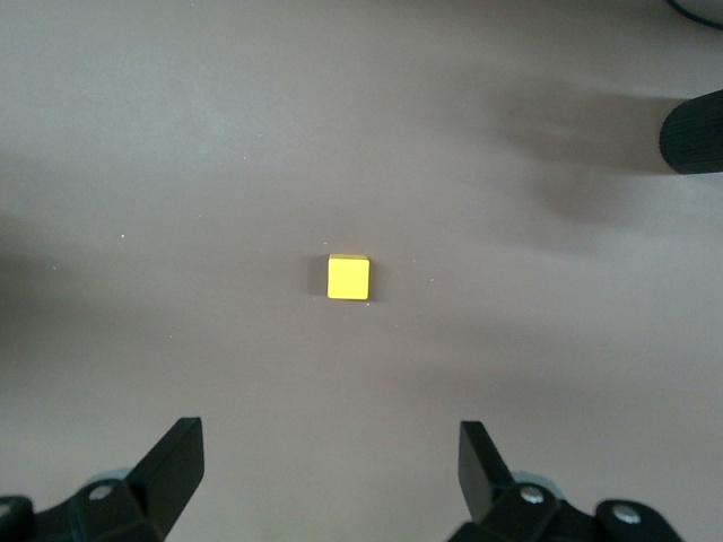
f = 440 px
How far must the jaws travel forward to reach the level of the yellow cube? Tell me briefly.
Around 15 inches forward.

With a tolerance of 0.4 inches, is the gripper pointed at the yellow cube? Return a boolean.
False

